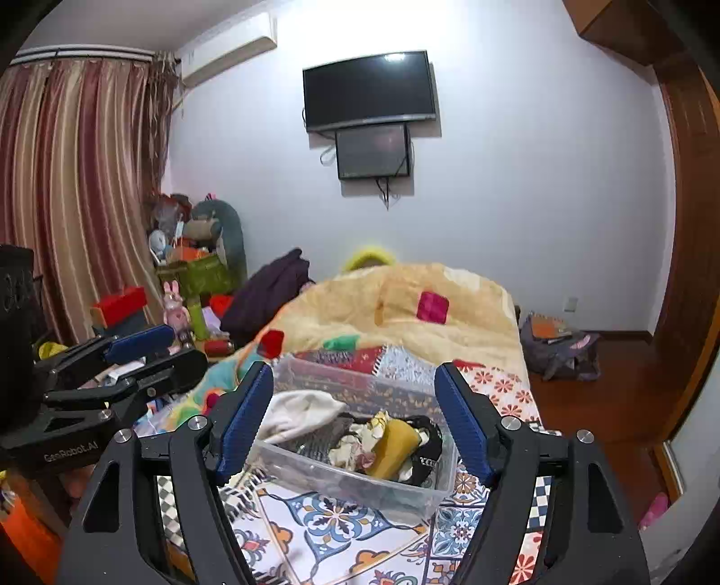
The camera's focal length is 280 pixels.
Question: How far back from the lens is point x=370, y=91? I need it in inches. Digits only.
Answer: 46.4

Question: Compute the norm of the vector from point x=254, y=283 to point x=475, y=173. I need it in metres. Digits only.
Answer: 1.216

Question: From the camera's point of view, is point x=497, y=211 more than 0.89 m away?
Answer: yes

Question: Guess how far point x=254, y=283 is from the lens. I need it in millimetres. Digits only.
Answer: 1005

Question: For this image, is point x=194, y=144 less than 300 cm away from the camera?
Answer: yes

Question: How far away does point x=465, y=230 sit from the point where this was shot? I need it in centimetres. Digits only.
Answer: 140.3

